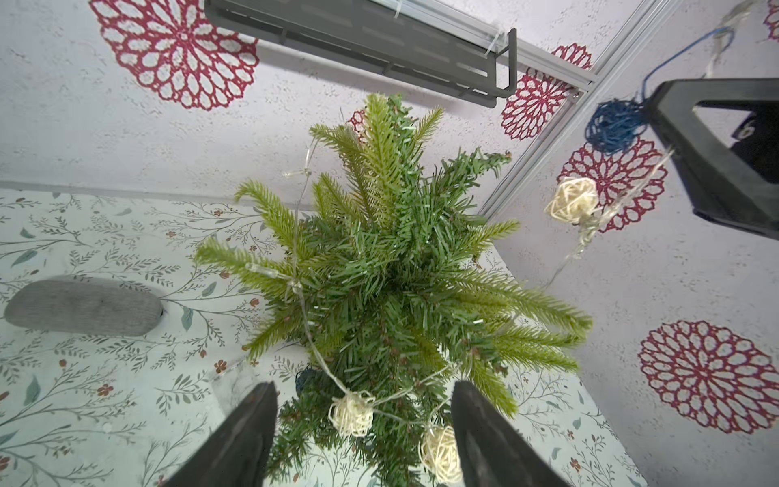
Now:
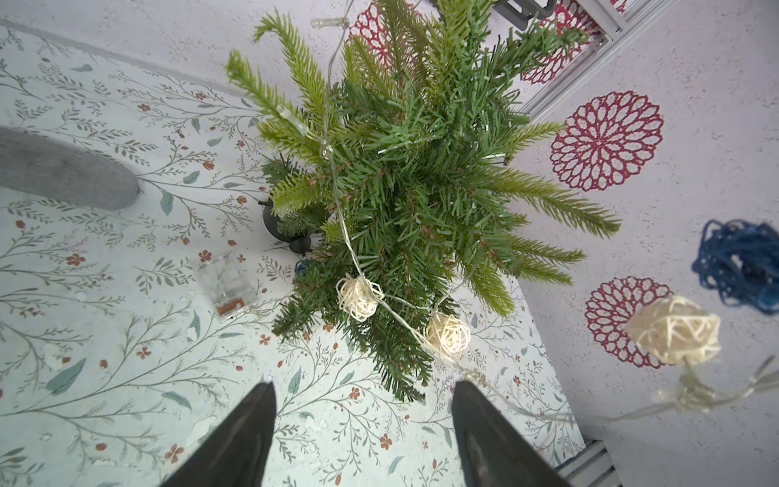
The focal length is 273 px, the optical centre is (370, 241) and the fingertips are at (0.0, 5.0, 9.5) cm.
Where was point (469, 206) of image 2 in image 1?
[437, 318]
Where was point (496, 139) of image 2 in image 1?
[453, 248]
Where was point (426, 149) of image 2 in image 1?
[392, 264]
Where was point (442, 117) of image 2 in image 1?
[399, 238]
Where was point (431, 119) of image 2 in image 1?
[388, 242]
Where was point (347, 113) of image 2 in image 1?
[317, 245]
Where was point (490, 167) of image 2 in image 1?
[453, 274]
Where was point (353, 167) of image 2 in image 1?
[324, 294]
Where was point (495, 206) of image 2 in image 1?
[462, 315]
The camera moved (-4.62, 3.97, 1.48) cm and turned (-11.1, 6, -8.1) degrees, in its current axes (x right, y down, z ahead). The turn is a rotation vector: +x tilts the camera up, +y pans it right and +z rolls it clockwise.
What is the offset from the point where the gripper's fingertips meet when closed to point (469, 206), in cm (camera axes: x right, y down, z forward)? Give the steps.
Same point in image 1: (437, 318)
Lens distortion: small
With the camera's turn undone = (437, 318) rotated by (11.1, -6, 8.1) degrees = (398, 269)
Disparity in x = 398 - 469 = -71 px
Pixels from centre = 398 - 370 = 28 px
Depth = (focal length · move right - pixels from centre · move ahead) / disparity = (273 · (-4.62) - 28 · 1.48) / (-71) = (-1261.26 - 41.44) / (-71) = -1302.7 / (-71) = 18.3 cm
Right of the camera ≈ 6.6 cm
Down from the camera ≈ -2.2 cm
Offset = (right, down, depth) - fingertips = (6.6, -2.2, 18.3) - (0.0, 5.0, 9.5) = (6.6, -7.2, 8.8) cm
Is that point where the fingertips would close? no
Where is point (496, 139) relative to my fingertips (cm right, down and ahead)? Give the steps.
Same point in image 1: (453, 248)
Lens distortion: small
With the camera's turn undone = (453, 248) rotated by (11.1, -6, 8.1) degrees = (425, 205)
Disparity in x = 425 - 496 = -71 px
Pixels from centre = 425 - 370 = 55 px
Depth = (focal length · move right - pixels from centre · move ahead) / disparity = (273 · (-4.62) - 55 · 1.48) / (-71) = (-1261.26 - 81.4) / (-71) = -1342.66 / (-71) = 18.9 cm
Right of the camera ≈ 8.7 cm
Down from the camera ≈ -6.6 cm
Offset = (right, down, depth) - fingertips = (8.7, -6.6, 18.9) - (0.0, 5.0, 9.5) = (8.7, -11.6, 9.4) cm
Is that point where the fingertips would close? no
